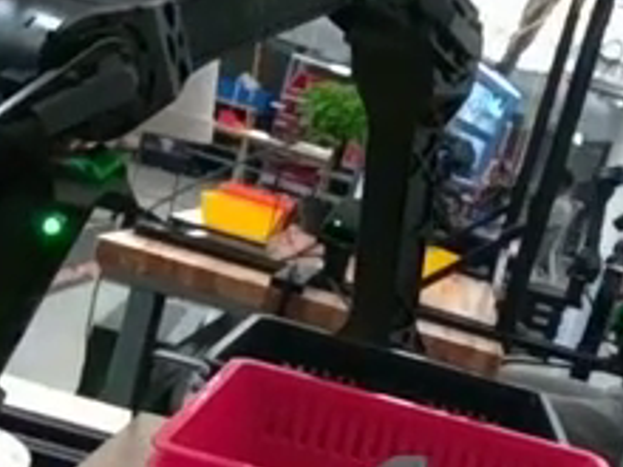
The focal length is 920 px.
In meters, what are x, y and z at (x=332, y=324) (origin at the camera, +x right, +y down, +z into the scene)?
(0.043, 0.165, 1.692)

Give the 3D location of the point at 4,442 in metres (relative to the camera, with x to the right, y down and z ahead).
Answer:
(-0.212, 0.150, 0.690)

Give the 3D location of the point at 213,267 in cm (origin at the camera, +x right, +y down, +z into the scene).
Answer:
(-17.2, 6.7, 179.4)

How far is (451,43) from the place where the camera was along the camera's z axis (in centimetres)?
56.9

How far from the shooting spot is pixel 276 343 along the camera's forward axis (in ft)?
1.488

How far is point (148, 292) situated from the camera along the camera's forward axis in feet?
6.199

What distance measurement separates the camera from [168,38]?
44.4 centimetres

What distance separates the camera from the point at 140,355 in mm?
1925

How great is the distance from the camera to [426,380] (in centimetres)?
45.5

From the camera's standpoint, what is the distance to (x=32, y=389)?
885 mm

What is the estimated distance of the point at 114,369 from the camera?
195.6 centimetres

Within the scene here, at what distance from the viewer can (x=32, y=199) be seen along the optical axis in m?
0.400

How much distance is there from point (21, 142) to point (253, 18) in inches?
5.92
